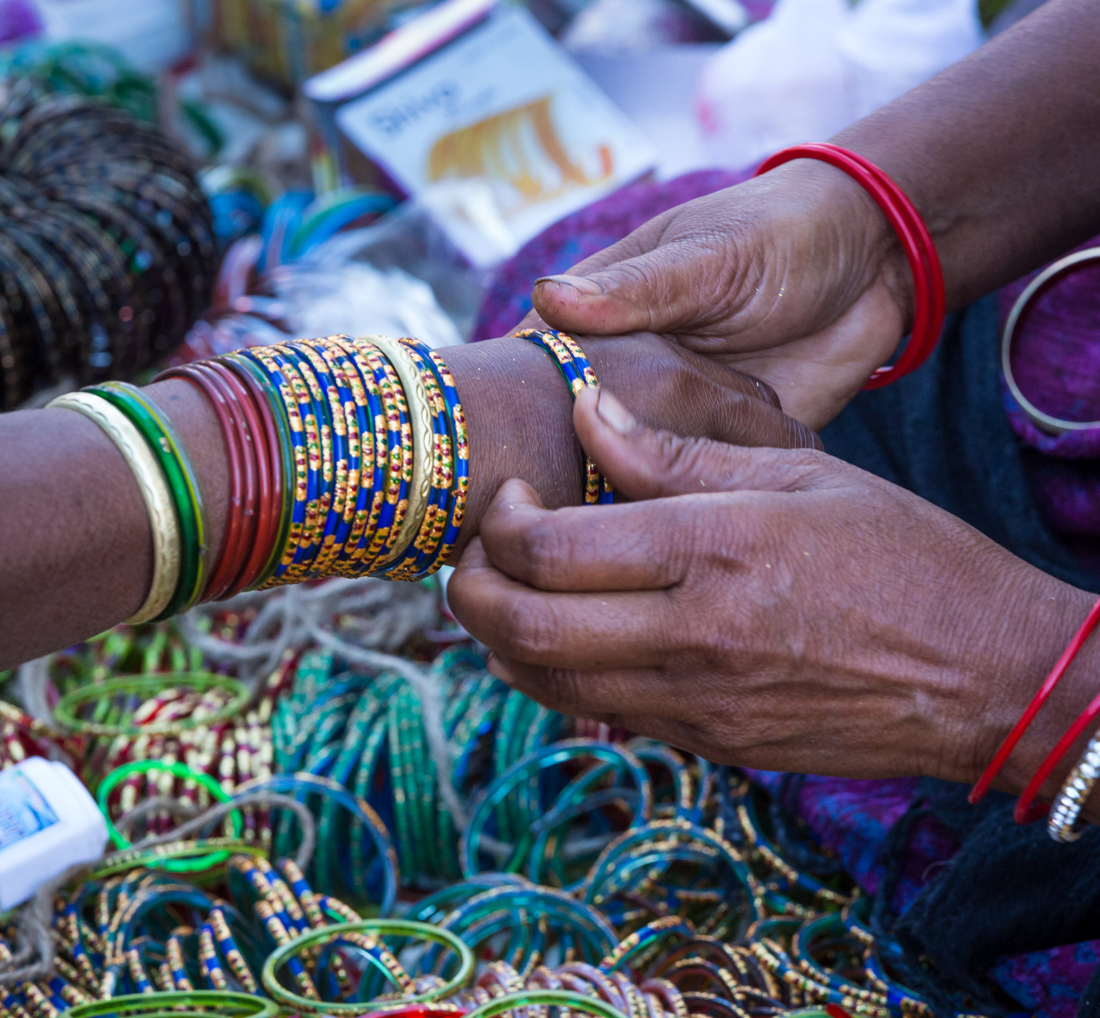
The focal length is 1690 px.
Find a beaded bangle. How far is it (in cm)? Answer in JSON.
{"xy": [341, 448], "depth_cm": 42.6}
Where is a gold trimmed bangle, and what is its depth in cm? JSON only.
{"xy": [419, 441], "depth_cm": 43.5}
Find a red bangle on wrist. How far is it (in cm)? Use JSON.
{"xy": [907, 240], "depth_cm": 51.8}
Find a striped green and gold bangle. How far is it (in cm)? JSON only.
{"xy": [176, 482], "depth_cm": 40.6}
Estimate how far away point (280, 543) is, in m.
0.426
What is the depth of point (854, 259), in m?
0.521
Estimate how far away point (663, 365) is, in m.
0.482
